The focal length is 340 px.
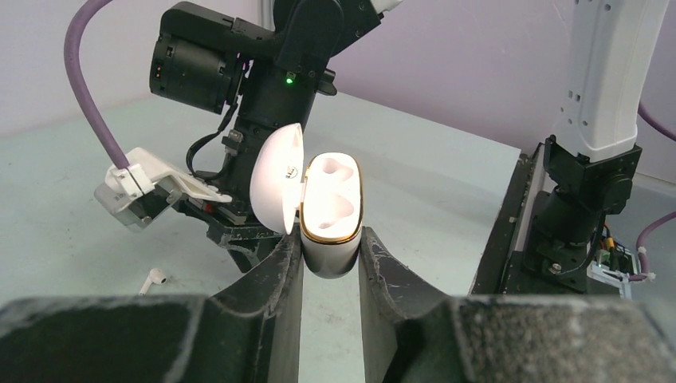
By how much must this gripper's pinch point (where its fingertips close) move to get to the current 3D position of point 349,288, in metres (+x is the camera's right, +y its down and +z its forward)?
(0.012, 0.085, 0.216)

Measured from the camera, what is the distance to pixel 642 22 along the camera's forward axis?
28.4 centimetres

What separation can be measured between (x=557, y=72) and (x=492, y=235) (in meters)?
0.388

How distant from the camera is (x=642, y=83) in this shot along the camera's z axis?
1.038 feet

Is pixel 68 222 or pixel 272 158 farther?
pixel 68 222

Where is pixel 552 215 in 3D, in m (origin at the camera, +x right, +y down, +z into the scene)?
(0.272, 0.029, 0.435)

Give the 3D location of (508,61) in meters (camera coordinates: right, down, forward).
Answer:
(0.334, -0.258, 0.673)

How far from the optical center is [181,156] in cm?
54.1

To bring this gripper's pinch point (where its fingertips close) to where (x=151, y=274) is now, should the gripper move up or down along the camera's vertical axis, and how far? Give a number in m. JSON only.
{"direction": "down", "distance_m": 0.065}

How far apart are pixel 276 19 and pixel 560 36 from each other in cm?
60.5

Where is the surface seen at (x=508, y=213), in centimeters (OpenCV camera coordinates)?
(25.4, 3.2, 51.7)

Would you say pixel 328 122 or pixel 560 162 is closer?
pixel 560 162

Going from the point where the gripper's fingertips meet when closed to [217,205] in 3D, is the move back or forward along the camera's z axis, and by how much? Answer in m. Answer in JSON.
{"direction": "forward", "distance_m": 0.106}

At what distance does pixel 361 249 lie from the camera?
0.393 ft

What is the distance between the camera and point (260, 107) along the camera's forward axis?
0.841ft

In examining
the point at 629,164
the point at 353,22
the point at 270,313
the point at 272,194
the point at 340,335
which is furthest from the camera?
the point at 629,164

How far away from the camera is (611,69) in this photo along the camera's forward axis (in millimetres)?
306

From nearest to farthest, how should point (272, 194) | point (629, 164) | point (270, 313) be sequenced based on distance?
point (270, 313) → point (272, 194) → point (629, 164)

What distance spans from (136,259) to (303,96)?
26.2 cm

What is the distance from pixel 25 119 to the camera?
0.553 metres

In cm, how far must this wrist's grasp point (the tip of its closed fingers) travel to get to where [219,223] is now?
13.1

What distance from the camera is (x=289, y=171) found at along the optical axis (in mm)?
125

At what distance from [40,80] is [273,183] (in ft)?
2.169

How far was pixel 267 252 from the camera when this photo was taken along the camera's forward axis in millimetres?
298

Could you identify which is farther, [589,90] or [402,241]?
[402,241]

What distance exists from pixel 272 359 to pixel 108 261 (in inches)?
15.09

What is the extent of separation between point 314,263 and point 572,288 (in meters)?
0.387
